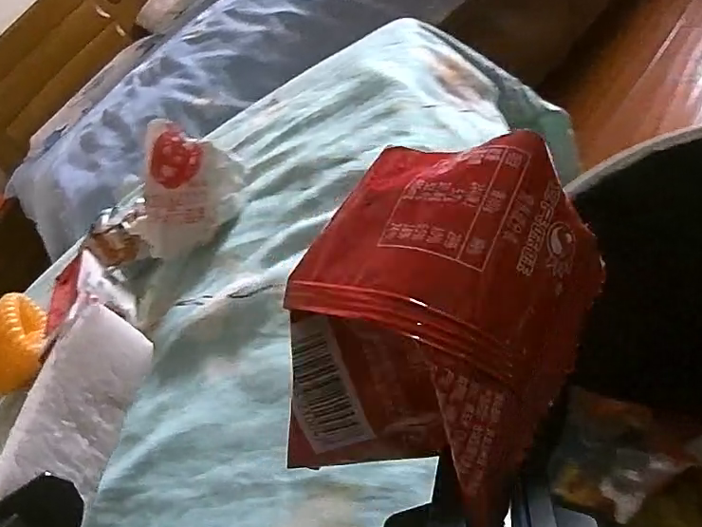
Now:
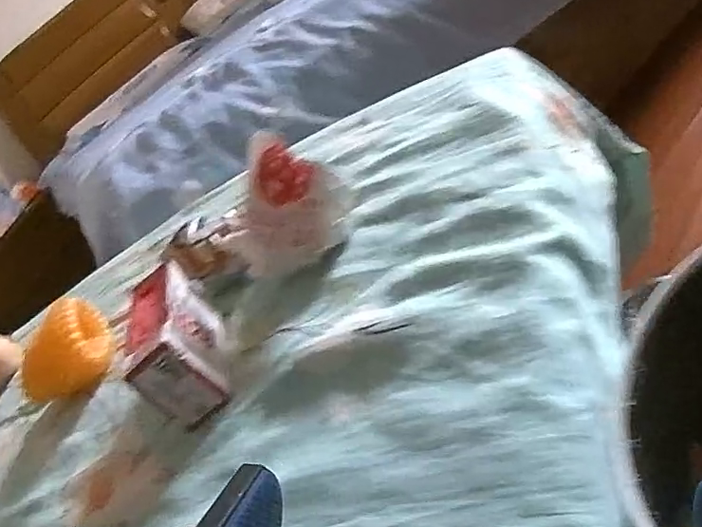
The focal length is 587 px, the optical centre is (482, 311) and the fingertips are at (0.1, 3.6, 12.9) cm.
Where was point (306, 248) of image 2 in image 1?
[199, 225]
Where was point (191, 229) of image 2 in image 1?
[105, 217]
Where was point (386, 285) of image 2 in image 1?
[264, 252]
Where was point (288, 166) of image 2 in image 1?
[180, 150]
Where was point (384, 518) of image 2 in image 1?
[233, 467]
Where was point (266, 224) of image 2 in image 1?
[161, 206]
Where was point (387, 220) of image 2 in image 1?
[274, 192]
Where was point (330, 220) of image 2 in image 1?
[219, 196]
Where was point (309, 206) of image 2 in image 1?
[199, 185]
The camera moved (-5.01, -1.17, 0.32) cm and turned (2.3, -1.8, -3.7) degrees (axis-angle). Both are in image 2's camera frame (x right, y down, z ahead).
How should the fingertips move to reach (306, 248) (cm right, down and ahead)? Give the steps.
Match in image 1: (199, 225)
Lens distortion: too large to triangulate
Depth ≈ 29.2 cm
Right of the camera ≈ -9.1 cm
Down from the camera ≈ -3.3 cm
Offset = (right, down, depth) − fingertips = (-9.1, -3.3, 29.2) − (0.1, 3.6, 12.9) = (-9.2, -6.9, 16.3) cm
If I closed now, would that point be between the fingertips? no
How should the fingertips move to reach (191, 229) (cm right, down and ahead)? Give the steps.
Match in image 1: (105, 217)
Lens distortion: too large to triangulate
Depth ≈ 31.1 cm
Right of the camera ≈ -17.1 cm
Down from the camera ≈ -4.8 cm
Offset = (right, down, depth) − fingertips = (-17.1, -4.8, 31.1) − (0.1, 3.6, 12.9) = (-17.2, -8.4, 18.2) cm
If I closed now, would that point be between the fingertips? no
